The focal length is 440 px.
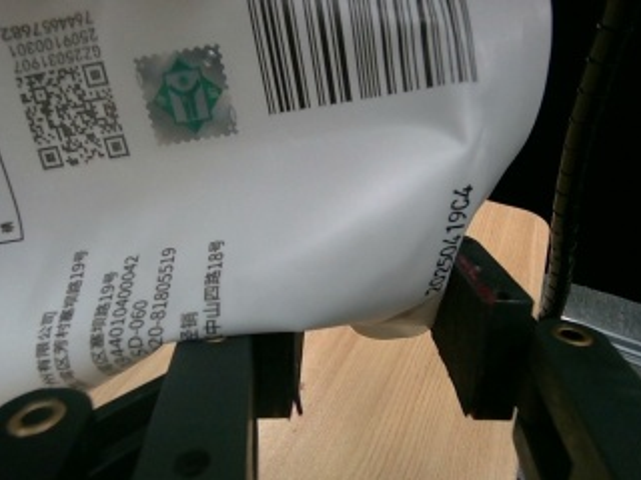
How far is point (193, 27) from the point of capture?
0.240ft

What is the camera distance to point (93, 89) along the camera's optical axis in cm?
7.8

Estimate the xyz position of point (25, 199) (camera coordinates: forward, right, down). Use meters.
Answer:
(0.075, -0.051, -0.007)

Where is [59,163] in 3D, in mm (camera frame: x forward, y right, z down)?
(74, -44, -13)

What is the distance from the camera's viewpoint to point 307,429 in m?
0.204

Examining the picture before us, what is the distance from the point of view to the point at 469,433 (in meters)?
0.204

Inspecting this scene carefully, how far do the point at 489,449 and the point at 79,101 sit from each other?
0.688 ft

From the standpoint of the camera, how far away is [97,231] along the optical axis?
7.6cm

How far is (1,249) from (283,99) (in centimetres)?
5.5

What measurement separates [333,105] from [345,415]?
6.99 inches

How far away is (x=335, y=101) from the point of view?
70 millimetres

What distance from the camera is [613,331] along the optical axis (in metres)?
1.110

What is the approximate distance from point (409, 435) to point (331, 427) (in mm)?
37

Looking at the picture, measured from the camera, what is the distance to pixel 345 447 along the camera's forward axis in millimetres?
197

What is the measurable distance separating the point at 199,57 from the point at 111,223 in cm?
3.2

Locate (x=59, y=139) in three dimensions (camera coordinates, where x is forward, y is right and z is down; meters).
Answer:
(0.081, -0.049, -0.019)

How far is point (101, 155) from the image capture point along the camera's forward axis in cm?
7.4
